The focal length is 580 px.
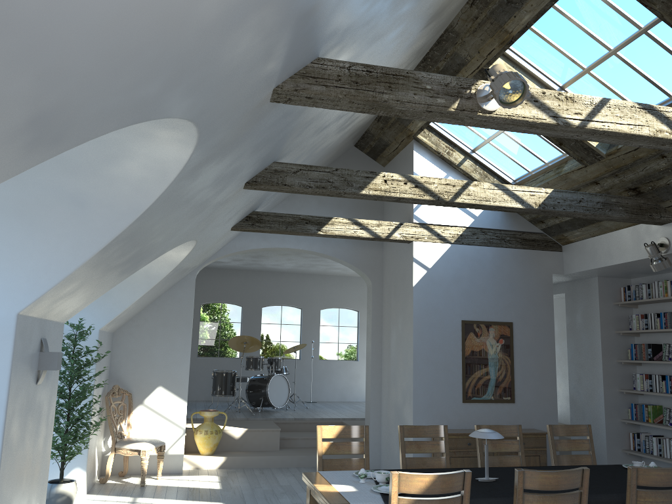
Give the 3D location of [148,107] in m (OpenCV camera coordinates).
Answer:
(-0.74, -0.57, 2.31)

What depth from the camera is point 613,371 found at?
800cm

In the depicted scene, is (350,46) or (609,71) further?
(609,71)

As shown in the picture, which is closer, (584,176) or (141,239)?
(141,239)

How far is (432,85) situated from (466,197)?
231 centimetres

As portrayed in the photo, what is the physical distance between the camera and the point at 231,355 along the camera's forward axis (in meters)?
13.2

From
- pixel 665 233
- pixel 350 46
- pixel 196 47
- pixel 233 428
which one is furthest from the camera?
pixel 233 428

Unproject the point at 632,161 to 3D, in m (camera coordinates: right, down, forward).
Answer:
(3.00, -0.92, 5.88)

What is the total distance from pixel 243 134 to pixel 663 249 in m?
4.96

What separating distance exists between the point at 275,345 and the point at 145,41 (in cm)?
1197

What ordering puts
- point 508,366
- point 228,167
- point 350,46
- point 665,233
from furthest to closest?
point 508,366 > point 665,233 > point 228,167 > point 350,46

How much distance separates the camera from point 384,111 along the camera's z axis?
358 cm

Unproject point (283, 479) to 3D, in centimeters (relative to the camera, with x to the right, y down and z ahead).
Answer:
(-68, 293, 750)

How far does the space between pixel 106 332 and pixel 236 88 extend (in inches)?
206

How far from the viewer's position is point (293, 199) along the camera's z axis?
341 inches

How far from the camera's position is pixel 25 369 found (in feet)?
12.5

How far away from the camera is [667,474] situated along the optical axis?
3.46 m

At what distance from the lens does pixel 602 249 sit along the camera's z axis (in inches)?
288

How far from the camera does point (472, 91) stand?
361 centimetres

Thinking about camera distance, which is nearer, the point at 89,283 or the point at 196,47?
the point at 196,47

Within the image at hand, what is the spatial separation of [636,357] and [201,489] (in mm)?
5878

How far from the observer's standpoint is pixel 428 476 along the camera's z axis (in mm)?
3122

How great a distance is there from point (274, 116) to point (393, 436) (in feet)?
17.7
